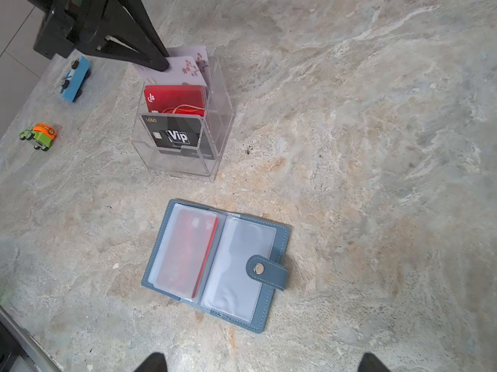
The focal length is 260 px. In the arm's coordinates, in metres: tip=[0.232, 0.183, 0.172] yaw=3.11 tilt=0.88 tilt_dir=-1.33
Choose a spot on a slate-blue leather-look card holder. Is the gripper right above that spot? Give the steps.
Slate-blue leather-look card holder: at (214, 265)
Where the gripper would land: (309, 344)
Gap right in the image ≈ -0.093 m
Gap up in the image ≈ 0.072 m
Image right, in the arm's axes = (cos(yaw), sin(yaw)) = (cos(3.11), sin(3.11)) = (-1.000, 0.032)
Image up, in the arm's axes = (-sin(yaw), cos(yaw)) = (-0.032, -1.000)
Move = gap right × image right + gap up × image up = -0.093 × (-1.000, 0.032) + 0.072 × (-0.032, -1.000) = (0.091, -0.075) m
Goal = tip + move = (0.232, 0.183) + (0.091, -0.075) = (0.323, 0.108) m
Distance to move = √(0.091² + (-0.075)²) = 0.118 m
Lined up (within 0.02 m)? 0.118 ≥ 0.02, so no
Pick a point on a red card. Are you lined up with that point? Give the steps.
Red card: at (168, 99)
Where the gripper would land: (309, 344)
Gap right in the image ≈ -0.139 m
Gap up in the image ≈ 0.255 m
Image right, in the arm's axes = (cos(yaw), sin(yaw)) = (cos(3.11), sin(3.11)) = (-1.000, 0.032)
Image up, in the arm's axes = (-sin(yaw), cos(yaw)) = (-0.032, -1.000)
Move = gap right × image right + gap up × image up = -0.139 × (-1.000, 0.032) + 0.255 × (-0.032, -1.000) = (0.131, -0.259) m
Goal = tip + move = (0.232, 0.183) + (0.131, -0.259) = (0.363, -0.076) m
Distance to move = √(0.131² + (-0.259)²) = 0.290 m
Lined up (within 0.02 m)? 0.290 ≥ 0.02, so no
